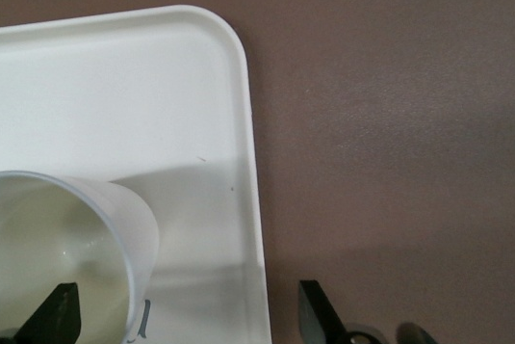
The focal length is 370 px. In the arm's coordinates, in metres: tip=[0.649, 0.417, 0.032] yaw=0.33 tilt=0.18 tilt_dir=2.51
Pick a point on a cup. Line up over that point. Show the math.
Cup: pixel (12, 234)
Spot straight below the gripper: (197, 269)
Error right in the image ~ -0.078 m
Error up in the image ~ 0.023 m
Image right, in the arm's axes = (cos(yaw), sin(yaw)) = (cos(0.33), sin(0.33)) = (0.946, 0.324)
Image up, in the arm's axes = (-sin(yaw), cos(yaw)) = (-0.324, 0.946)
Move = error right * image right + error up * image up = -0.078 * (0.946, 0.324) + 0.023 * (-0.324, 0.946) = (-0.081, -0.004) m
New position = tip + move = (0.649, 0.417) + (-0.081, -0.004) = (0.568, 0.413) m
Length of the move = sqrt((-0.081)**2 + (-0.004)**2) = 0.081 m
Lined up already (within 0.02 m)? 0.081 >= 0.02, so no
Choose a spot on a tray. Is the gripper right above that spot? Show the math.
Tray: pixel (132, 99)
Spot straight below the gripper: (197, 269)
Error right in the image ~ -0.033 m
Error up in the image ~ 0.089 m
Image right, in the arm's axes = (cos(yaw), sin(yaw)) = (cos(0.33), sin(0.33)) = (0.946, 0.324)
Image up, in the arm's axes = (-sin(yaw), cos(yaw)) = (-0.324, 0.946)
Move = error right * image right + error up * image up = -0.033 * (0.946, 0.324) + 0.089 * (-0.324, 0.946) = (-0.060, 0.074) m
New position = tip + move = (0.649, 0.417) + (-0.060, 0.074) = (0.589, 0.491) m
Length of the move = sqrt((-0.060)**2 + 0.074**2) = 0.095 m
Lined up (within 0.02 m)? 0.095 >= 0.02, so no
